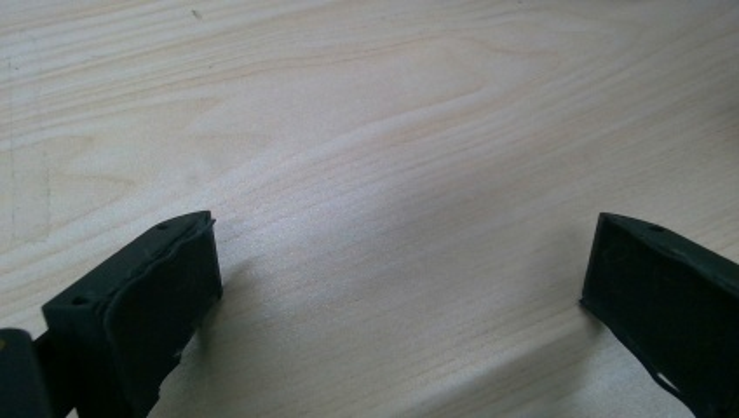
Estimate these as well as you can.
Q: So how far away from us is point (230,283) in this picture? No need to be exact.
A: 102 mm
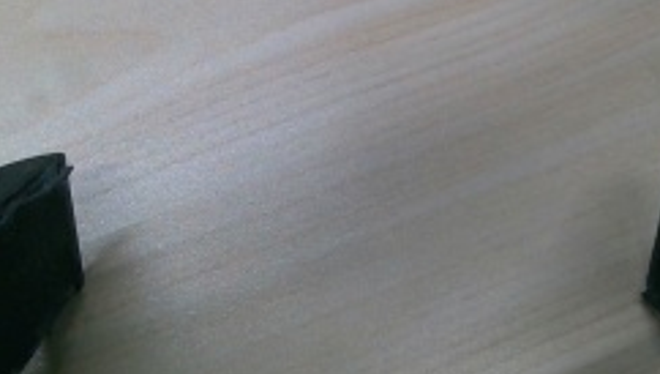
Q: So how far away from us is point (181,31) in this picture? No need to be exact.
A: 120 mm
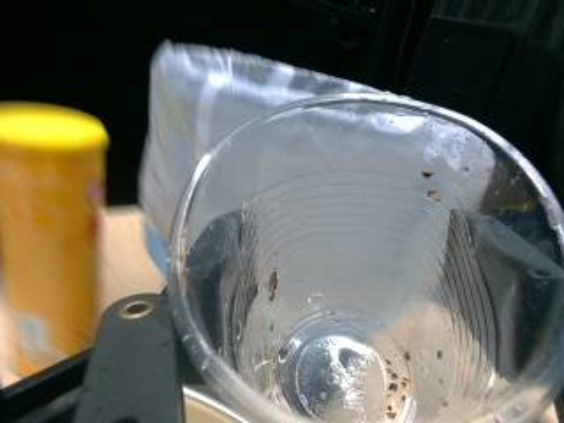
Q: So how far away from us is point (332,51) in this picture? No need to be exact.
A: 1317 mm
